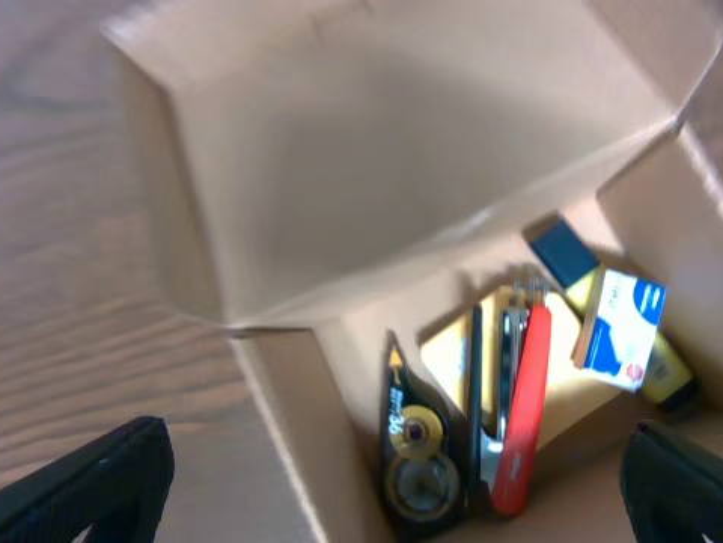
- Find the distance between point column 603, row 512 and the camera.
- 19.7 centimeters
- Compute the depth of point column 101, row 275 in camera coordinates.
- 31.6 centimeters
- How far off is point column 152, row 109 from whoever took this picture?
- 21.9 centimeters
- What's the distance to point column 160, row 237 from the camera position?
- 18.3 centimeters
